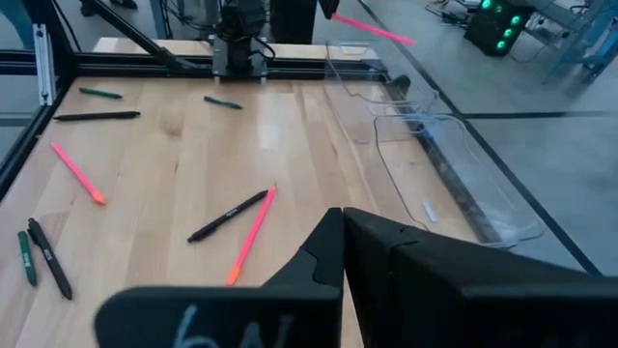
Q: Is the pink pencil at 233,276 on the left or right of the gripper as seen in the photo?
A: Hmm, left.
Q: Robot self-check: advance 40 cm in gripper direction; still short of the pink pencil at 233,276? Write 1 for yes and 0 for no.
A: 0
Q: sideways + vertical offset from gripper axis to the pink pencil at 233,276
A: It's 11.3 cm left and 21.9 cm down.
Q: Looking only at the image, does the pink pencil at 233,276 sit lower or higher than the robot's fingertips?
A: The pink pencil at 233,276 is lower in the image.
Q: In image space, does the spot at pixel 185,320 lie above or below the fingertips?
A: In the photo, the spot at pixel 185,320 is below the fingertips.
